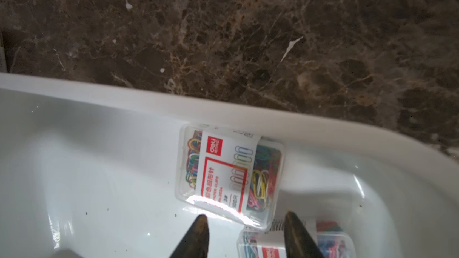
how far left right up down to get on the storage box at column 240, row 110
Reply in plain English. -> To line the gripper up with the storage box at column 240, row 110, it should move 0.2 centimetres to the left and 6.4 centimetres up.
